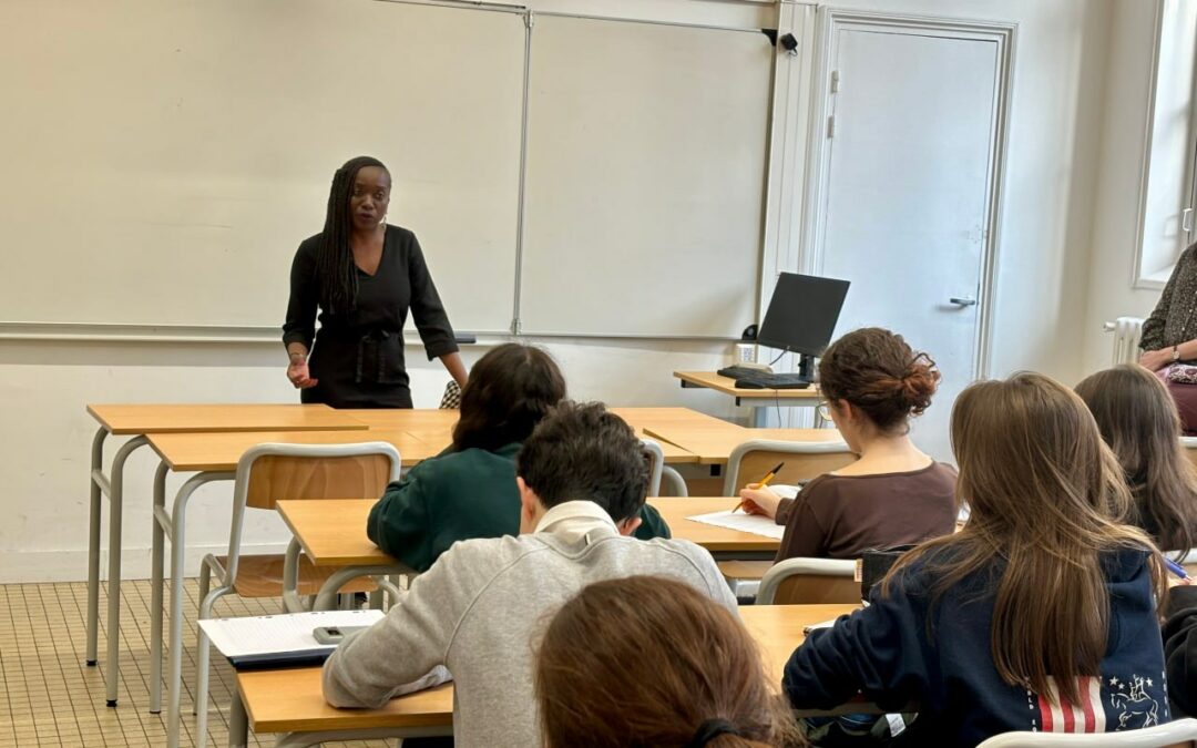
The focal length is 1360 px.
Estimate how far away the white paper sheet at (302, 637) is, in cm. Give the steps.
Edges: (200, 630), (383, 617)
Real span ≈ 27.3 cm
Span in the image = √((383 - 200)² + (630 - 617)²) = 183 px
Depth = focal length · real span / span in the image = 1360 · 27.3 / 183 = 202.9 cm
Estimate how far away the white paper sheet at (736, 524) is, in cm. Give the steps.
Edges: (691, 516), (782, 536)
Real span ≈ 20.7 cm
Span in the image = √((782 - 691)² + (536 - 516)²) = 93 px
Depth = focal length · real span / span in the image = 1360 · 20.7 / 93 = 302.7 cm
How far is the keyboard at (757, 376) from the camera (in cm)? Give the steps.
Edges: (717, 372), (810, 384)
Real span ≈ 38.4 cm
Span in the image = √((810 - 717)² + (384 - 372)²) = 94 px
Depth = focal length · real span / span in the image = 1360 · 38.4 / 94 = 555.6 cm
